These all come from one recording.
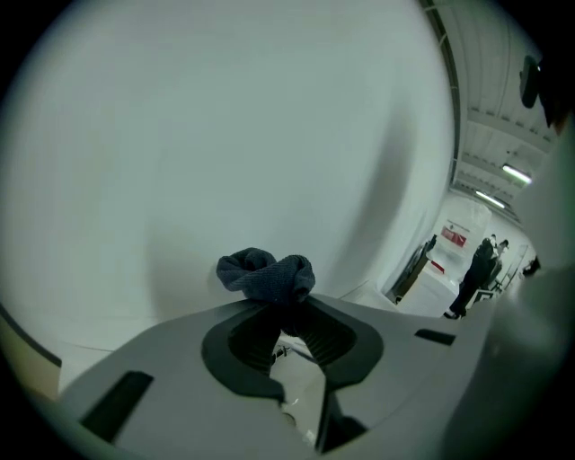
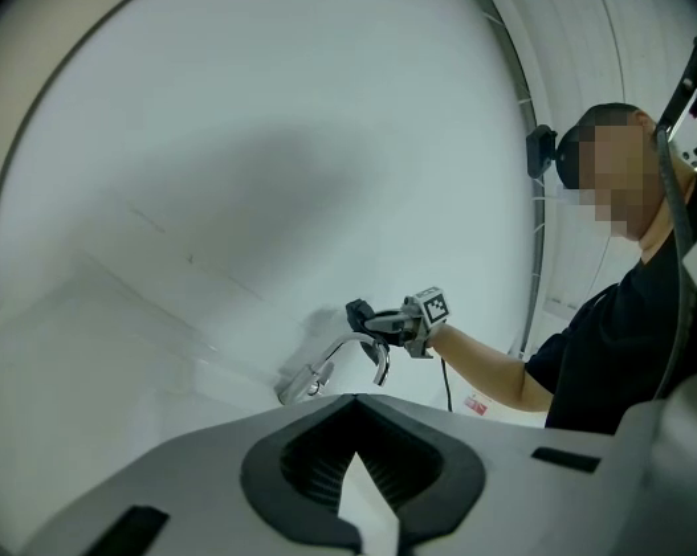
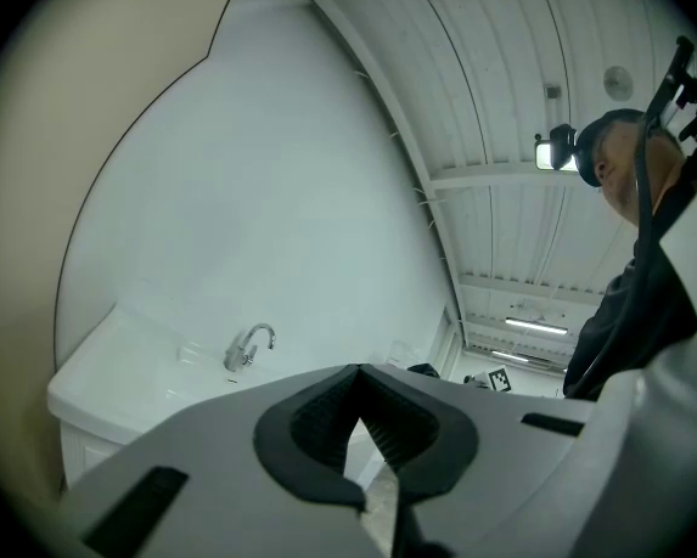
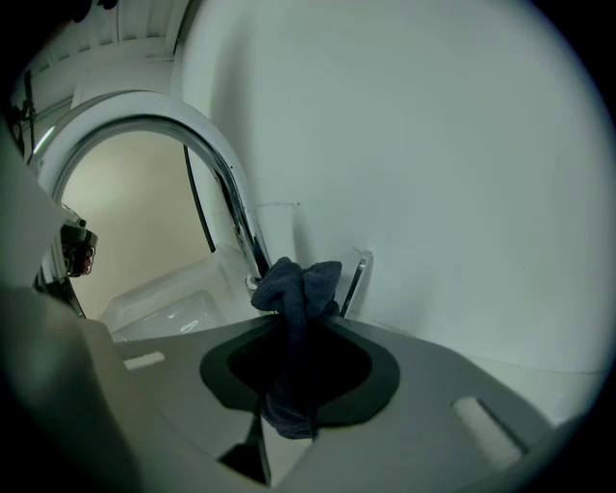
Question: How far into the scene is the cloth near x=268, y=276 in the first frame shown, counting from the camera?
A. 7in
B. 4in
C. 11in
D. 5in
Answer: B

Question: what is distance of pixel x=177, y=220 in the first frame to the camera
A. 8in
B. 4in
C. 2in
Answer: B

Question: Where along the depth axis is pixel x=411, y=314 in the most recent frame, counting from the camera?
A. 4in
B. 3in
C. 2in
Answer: A

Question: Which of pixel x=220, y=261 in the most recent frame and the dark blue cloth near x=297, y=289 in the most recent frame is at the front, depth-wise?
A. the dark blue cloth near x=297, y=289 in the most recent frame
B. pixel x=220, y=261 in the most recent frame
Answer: A

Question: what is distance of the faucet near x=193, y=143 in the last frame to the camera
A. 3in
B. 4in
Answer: A

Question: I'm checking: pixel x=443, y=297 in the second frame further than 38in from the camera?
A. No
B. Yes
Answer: A

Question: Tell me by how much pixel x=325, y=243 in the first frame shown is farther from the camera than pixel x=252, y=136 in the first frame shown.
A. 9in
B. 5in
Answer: B

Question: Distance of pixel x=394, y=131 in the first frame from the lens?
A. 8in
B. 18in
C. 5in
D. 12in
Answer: A

